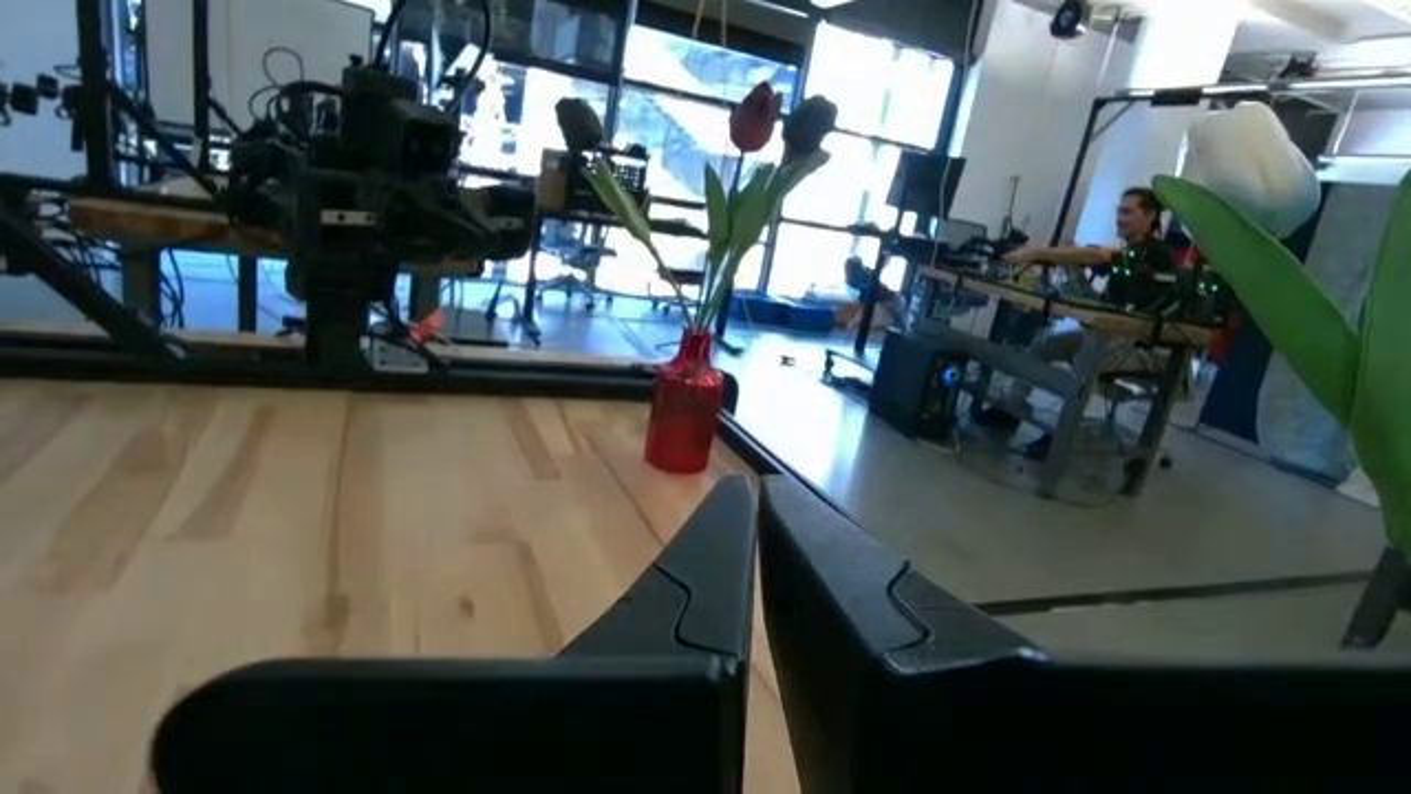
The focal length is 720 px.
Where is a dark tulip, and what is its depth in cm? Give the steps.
Position in the image: (757, 111)
Endpoints: (734, 144), (778, 95)
Apparent size = √((778 − 734)² + (144 − 95)²) = 66 px
Real size ≈ 4.6 cm
Distance from the camera = focal length × real size / apparent size = 720 × 4.6 / 66 = 50.2 cm
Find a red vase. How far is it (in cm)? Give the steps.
Position in the image: (688, 393)
Endpoints: (675, 473), (698, 331)
Apparent size = √((698 − 675)² + (473 − 331)²) = 144 px
Real size ≈ 12.6 cm
Distance from the camera = focal length × real size / apparent size = 720 × 12.6 / 144 = 63.0 cm
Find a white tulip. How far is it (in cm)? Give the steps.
Position in the image: (1246, 162)
Endpoints: (1195, 121), (1318, 202)
Apparent size = √((1318 − 1195)² + (202 − 121)²) = 147 px
Real size ≈ 4.1 cm
Distance from the camera = focal length × real size / apparent size = 720 × 4.1 / 147 = 20.1 cm
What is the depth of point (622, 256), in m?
4.940
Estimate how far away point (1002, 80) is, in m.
5.119
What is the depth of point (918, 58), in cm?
526.0
